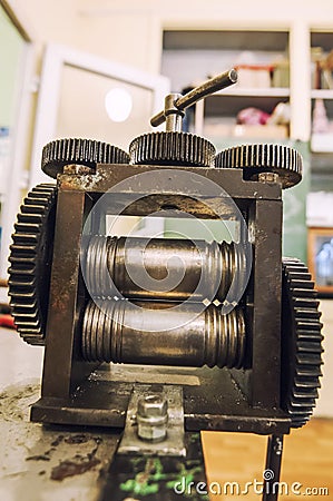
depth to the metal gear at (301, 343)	0.363 m
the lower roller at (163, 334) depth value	0.405 m
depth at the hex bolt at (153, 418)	0.325 m
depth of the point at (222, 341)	0.401 m
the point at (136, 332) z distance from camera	0.404 m
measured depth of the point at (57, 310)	0.388 m
